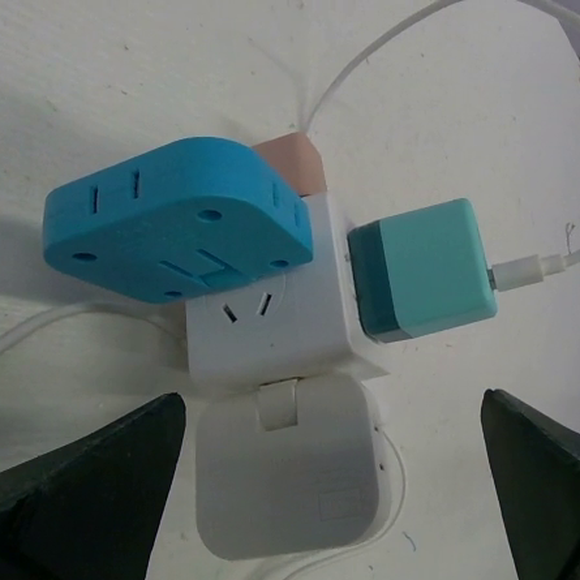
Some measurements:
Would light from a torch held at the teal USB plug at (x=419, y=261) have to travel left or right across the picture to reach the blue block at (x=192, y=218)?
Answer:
left
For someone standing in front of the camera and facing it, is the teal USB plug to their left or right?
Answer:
left
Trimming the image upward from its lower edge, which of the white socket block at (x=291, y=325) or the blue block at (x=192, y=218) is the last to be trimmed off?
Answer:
the blue block
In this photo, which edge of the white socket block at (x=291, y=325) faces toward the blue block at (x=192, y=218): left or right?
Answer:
left
